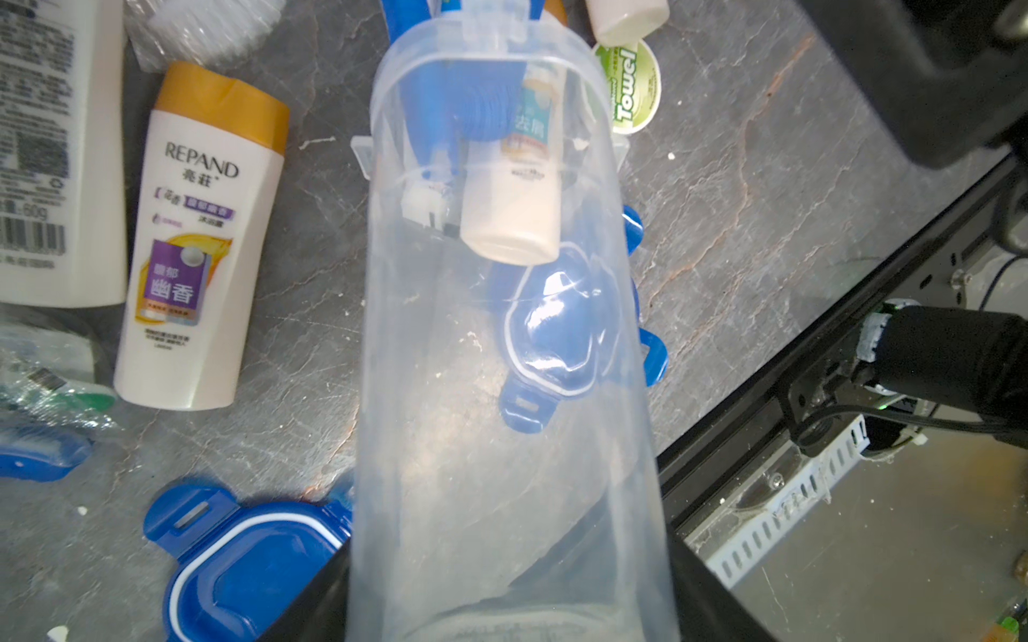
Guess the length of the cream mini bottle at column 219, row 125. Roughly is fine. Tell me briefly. I'd guess 12 cm.
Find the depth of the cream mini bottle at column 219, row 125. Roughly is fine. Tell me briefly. I'd say 13 cm.
